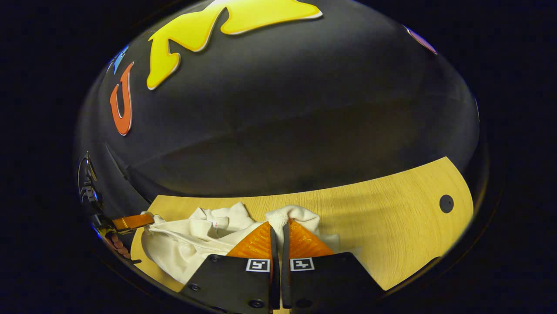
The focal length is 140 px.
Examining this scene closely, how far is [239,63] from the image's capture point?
0.511 feet

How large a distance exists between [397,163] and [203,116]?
1.379ft

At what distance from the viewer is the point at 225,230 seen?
0.237m

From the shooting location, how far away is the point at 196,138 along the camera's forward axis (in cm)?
25.4

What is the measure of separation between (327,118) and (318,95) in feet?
0.142

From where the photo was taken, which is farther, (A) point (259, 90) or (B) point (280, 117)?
(B) point (280, 117)

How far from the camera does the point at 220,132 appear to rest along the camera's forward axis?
0.238 meters

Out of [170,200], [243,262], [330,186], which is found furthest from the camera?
[170,200]

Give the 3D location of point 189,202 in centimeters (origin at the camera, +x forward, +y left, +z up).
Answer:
(35.8, 28.7, -15.1)

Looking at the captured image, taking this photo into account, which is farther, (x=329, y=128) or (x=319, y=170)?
(x=319, y=170)

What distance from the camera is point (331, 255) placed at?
6.2cm

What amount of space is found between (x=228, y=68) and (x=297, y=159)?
21.9 cm

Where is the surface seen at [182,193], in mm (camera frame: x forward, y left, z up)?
(414, 361, -140)

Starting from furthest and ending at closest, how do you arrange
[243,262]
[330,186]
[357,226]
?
[330,186] → [357,226] → [243,262]

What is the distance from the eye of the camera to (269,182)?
0.302 m

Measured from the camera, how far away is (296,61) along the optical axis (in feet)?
0.482

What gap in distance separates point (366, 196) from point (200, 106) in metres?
0.367

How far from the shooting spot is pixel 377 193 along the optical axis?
0.218 metres

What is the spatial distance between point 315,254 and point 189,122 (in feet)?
1.011

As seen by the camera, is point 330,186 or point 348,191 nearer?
point 348,191

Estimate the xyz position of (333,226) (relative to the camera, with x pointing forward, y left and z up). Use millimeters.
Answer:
(199, -91, -125)

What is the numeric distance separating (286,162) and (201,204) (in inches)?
11.42

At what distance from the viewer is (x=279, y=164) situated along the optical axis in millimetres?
268
